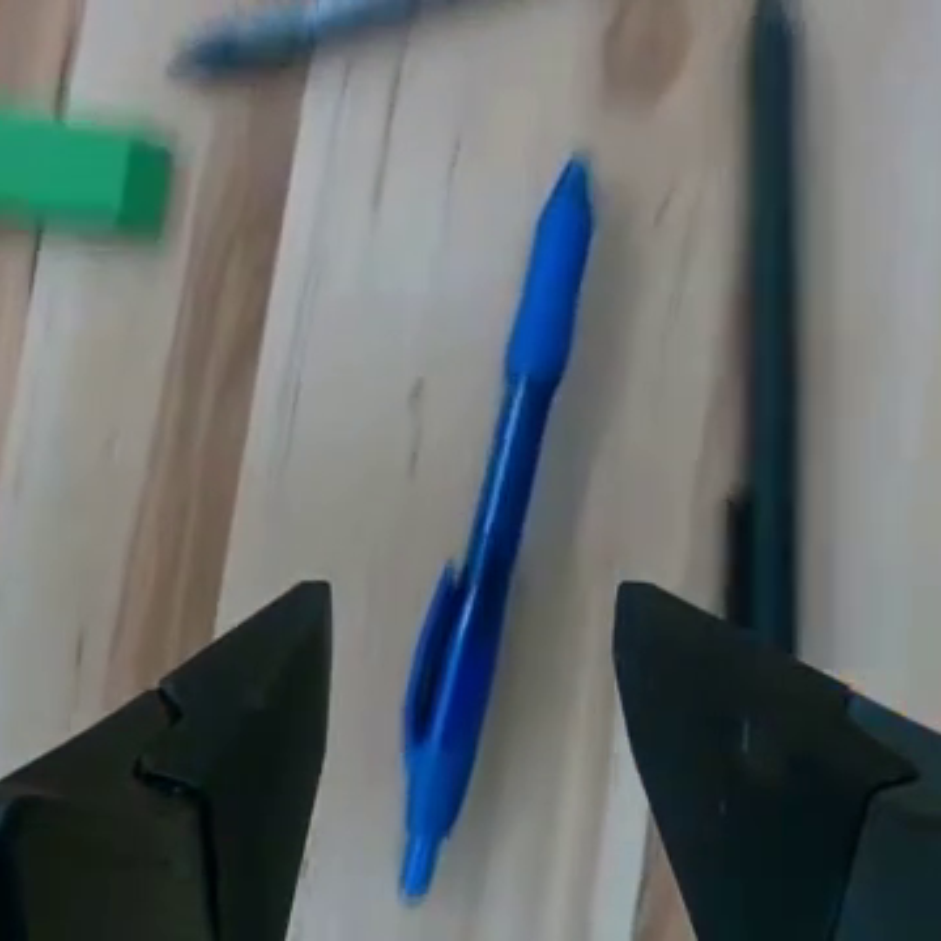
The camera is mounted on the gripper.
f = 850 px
**distance from fingertips to the blue pen located at (490, 534)?
A: 2.4cm B: 7.0cm C: 4.9cm D: 3.5cm**
C

